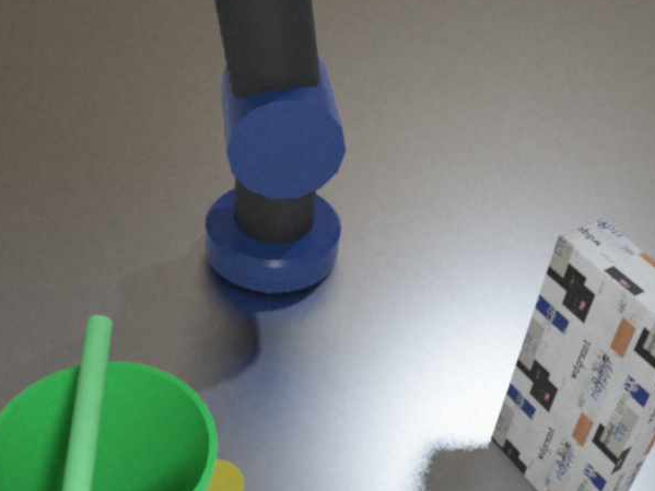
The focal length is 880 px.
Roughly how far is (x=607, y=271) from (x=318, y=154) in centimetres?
24.0

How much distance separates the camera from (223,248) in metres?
0.701

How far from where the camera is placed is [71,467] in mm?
325

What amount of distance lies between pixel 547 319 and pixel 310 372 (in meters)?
0.197

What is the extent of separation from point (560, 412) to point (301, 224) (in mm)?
261

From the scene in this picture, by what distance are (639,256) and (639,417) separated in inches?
3.53

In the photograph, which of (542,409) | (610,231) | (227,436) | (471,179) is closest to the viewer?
(610,231)

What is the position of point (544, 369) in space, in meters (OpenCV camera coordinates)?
(0.135, 0.077, 0.546)

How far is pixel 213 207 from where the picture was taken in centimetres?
73.7

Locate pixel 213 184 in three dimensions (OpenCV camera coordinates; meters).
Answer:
(-0.106, -0.057, 0.820)

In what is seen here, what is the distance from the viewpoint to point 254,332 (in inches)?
26.70

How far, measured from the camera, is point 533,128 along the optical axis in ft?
3.113

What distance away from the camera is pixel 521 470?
0.599 meters

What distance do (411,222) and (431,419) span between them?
22.7 centimetres

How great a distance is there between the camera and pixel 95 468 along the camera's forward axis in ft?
1.312

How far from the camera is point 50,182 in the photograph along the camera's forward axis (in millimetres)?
800

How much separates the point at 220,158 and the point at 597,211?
36.8cm

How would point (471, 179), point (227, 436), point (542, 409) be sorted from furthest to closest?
point (471, 179)
point (227, 436)
point (542, 409)

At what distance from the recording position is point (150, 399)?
38.0 centimetres

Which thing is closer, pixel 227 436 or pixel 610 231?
pixel 610 231

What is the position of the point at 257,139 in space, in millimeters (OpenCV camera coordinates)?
(-50, -75, 624)

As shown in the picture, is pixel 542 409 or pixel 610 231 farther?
pixel 542 409
